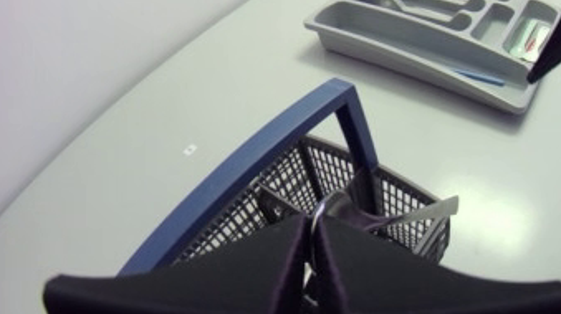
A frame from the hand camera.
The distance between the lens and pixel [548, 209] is 321 millimeters.
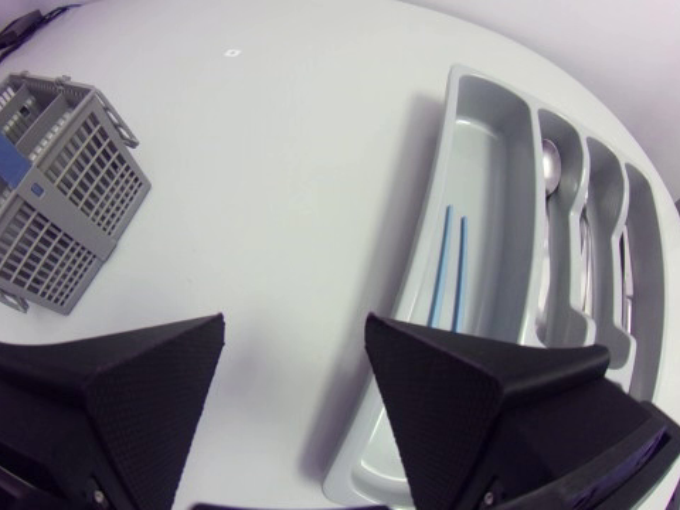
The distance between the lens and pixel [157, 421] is 60 millimeters.
